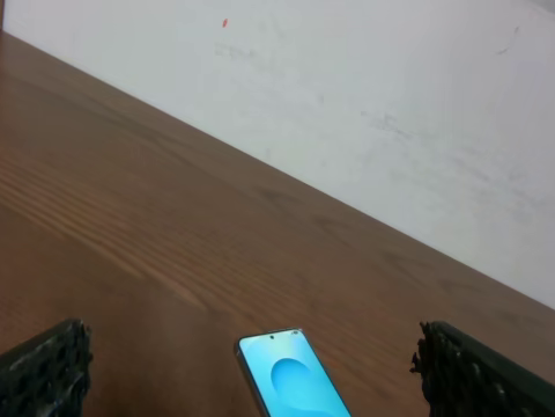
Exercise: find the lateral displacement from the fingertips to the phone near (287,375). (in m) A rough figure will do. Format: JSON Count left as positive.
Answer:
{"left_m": -0.03}
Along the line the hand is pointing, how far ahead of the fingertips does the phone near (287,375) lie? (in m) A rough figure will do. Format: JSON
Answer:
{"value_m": 0.13}
